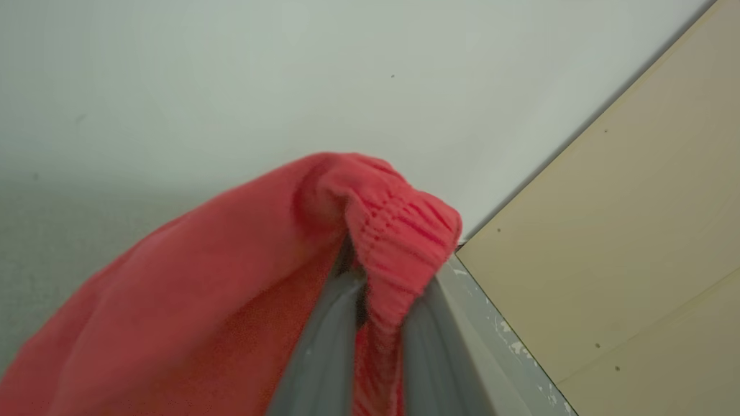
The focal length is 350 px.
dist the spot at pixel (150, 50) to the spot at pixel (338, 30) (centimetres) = 25
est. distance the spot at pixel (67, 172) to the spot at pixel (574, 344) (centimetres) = 104
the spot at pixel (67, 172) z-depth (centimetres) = 42
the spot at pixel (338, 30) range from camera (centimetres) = 51
